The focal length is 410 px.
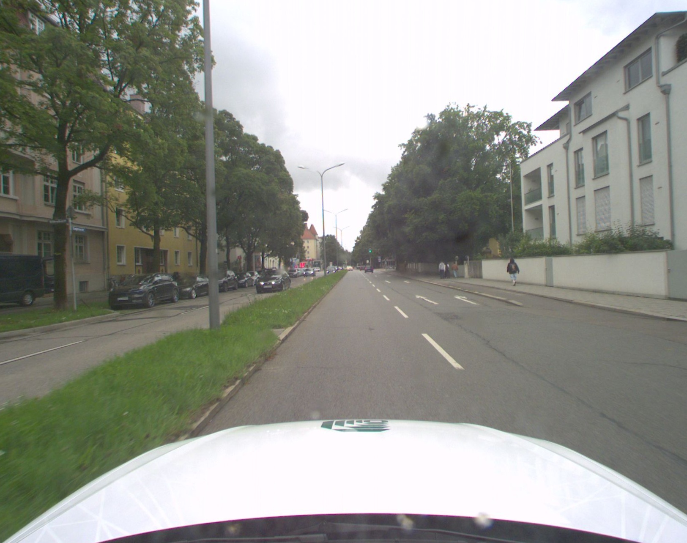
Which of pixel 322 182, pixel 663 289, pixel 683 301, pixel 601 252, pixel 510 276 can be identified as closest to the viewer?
pixel 683 301

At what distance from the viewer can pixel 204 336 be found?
658cm

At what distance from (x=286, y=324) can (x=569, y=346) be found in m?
5.99

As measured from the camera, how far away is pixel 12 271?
18.9m

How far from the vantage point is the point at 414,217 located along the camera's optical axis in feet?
140

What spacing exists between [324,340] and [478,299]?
11.5 m

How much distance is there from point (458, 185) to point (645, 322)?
3433 cm

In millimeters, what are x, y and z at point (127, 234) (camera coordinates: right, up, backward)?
(-18641, 3164, -35840)

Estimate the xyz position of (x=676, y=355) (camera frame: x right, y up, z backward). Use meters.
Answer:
(5.41, -1.33, -6.58)

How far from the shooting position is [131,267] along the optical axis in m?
36.3

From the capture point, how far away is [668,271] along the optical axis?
1367 cm

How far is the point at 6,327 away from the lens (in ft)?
40.6

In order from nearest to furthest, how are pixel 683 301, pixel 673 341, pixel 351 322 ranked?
1. pixel 673 341
2. pixel 351 322
3. pixel 683 301

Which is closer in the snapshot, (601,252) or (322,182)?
(601,252)

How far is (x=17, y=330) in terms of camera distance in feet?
40.1

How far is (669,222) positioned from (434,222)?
24.1 meters

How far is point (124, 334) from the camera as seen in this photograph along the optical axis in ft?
35.8

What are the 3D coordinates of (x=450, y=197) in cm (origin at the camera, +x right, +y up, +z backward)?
(1056, 717, -3998)

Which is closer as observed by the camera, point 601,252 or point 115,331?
point 115,331

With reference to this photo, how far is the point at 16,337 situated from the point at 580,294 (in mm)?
20083

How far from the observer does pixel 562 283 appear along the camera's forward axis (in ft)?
67.6

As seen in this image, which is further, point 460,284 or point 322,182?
point 322,182

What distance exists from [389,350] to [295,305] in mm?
5083
